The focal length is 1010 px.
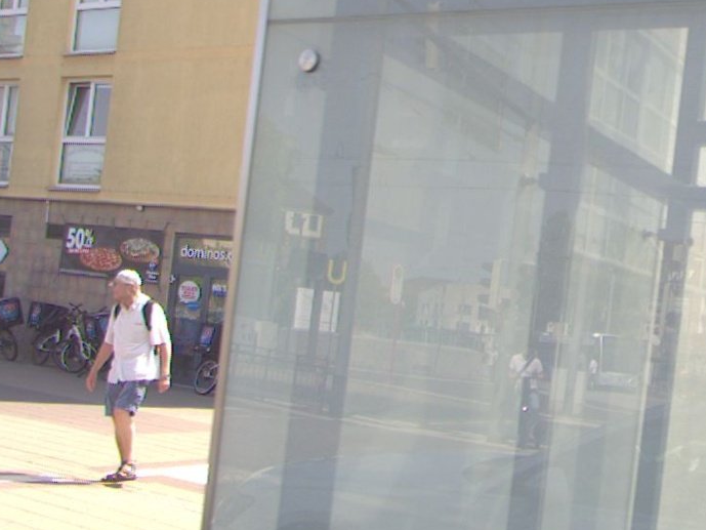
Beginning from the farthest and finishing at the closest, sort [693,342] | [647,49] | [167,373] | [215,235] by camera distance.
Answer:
[215,235] > [167,373] > [647,49] > [693,342]

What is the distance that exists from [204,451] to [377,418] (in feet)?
31.5

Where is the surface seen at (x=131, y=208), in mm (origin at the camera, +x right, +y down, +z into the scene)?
(-4171, -999, 21592)

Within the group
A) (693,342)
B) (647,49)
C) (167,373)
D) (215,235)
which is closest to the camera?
(693,342)

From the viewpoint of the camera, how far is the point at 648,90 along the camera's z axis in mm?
2074

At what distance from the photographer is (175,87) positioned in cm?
2093

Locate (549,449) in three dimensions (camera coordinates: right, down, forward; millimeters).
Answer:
(409, 368, 2065)

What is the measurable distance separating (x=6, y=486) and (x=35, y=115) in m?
16.2

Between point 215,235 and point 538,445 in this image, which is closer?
point 538,445

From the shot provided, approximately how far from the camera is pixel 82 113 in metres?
23.8

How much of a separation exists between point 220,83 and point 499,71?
18296mm

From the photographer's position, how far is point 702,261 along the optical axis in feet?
6.40

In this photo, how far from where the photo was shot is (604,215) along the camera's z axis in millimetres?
2082

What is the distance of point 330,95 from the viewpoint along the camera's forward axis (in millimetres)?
2550

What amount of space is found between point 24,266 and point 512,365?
73.9 ft

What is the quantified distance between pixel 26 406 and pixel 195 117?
291 inches

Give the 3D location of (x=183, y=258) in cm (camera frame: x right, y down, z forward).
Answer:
(-307, -6, 2063)

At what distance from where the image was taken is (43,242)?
2329 cm

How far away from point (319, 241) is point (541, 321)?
0.64 m

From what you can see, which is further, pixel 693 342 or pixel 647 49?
pixel 647 49

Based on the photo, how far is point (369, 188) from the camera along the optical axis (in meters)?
2.48

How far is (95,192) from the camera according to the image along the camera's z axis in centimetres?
2215

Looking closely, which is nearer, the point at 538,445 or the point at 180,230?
the point at 538,445
